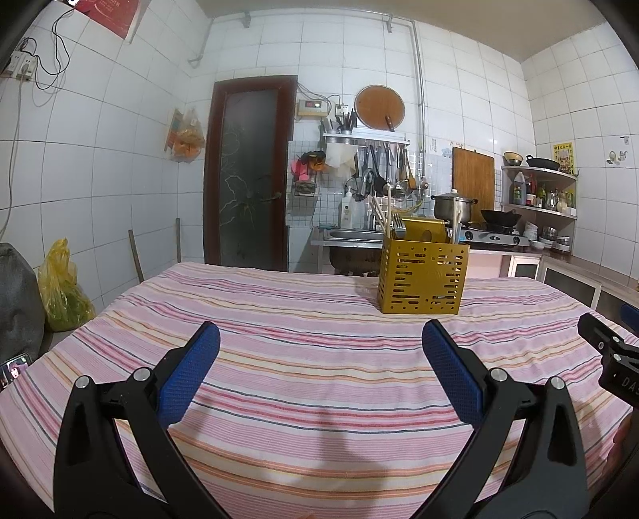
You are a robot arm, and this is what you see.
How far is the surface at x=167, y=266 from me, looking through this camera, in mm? 1563 millimetres.
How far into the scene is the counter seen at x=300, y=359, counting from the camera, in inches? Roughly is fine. 11 inches.
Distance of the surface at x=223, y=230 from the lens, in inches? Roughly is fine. 68 inches.
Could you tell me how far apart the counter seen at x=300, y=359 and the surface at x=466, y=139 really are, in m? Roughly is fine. 2.03 metres.
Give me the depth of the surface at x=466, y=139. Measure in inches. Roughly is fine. 61 inches.
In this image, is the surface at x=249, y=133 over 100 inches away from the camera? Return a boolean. False
